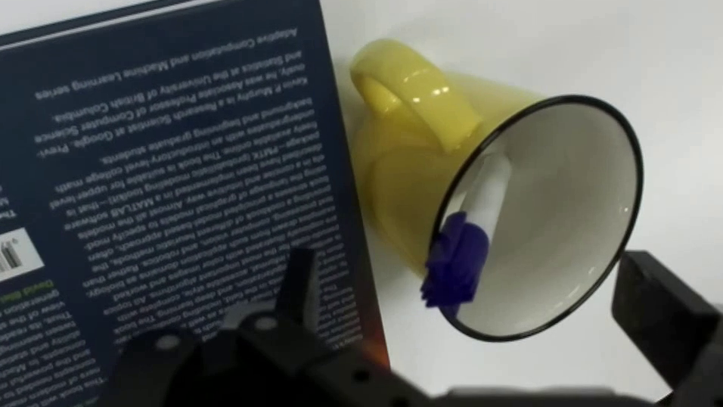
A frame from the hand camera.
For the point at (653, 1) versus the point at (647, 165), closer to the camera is the point at (653, 1).
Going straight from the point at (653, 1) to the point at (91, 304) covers 301 mm.
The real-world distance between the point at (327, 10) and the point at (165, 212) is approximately 103 mm.
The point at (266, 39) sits 175 mm from the camera.
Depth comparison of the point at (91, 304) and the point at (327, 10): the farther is the point at (327, 10).
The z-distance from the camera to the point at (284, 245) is 206 mm.
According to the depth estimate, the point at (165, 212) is 183 mm from the camera.
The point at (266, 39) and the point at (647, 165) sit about 270 mm from each other.
